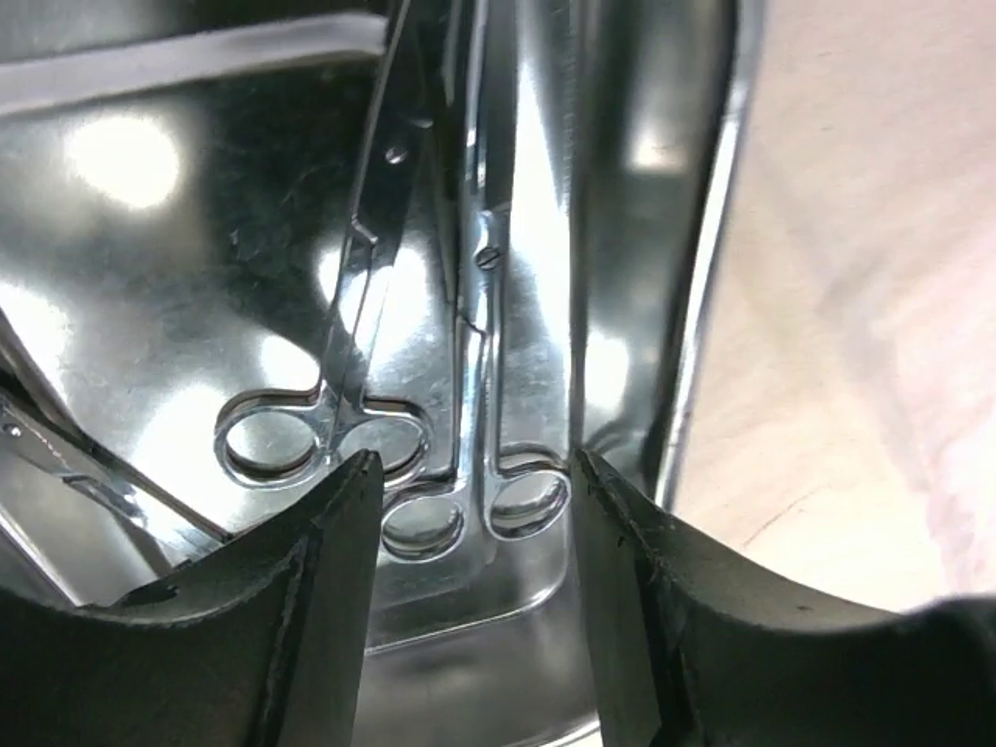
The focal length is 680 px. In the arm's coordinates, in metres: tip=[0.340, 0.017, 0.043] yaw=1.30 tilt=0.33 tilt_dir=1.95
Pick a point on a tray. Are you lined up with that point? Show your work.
Tray: at (427, 522)
Spot straight below the gripper: (453, 404)
Offset right in the image ~ -0.008 m
Offset up in the image ~ -0.043 m
Image right, in the arm's axes = (cos(yaw), sin(yaw)) = (cos(1.30), sin(1.30)) = (0.267, 0.964)
Image up, in the arm's axes = (-sin(yaw), cos(yaw)) = (-0.964, 0.267)
Move = offset right * image right + offset up * image up = -0.008 * (0.267, 0.964) + (-0.043) * (-0.964, 0.267) = (0.039, -0.019) m
Goal = tip + move = (0.340, 0.017) + (0.039, -0.019) = (0.379, -0.002) m
Distance to move = sqrt(0.039**2 + (-0.019)**2) = 0.043 m
Lined up (within 0.02 m)? 0.043 >= 0.02, so no
